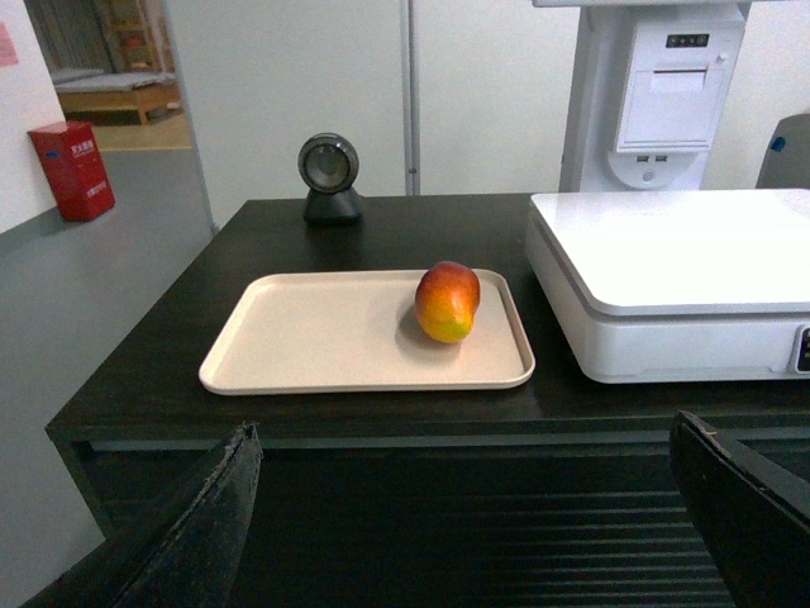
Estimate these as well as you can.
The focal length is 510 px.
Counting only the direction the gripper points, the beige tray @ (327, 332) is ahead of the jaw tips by 37 cm.
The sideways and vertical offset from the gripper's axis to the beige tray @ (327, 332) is 10 cm left and 21 cm down.
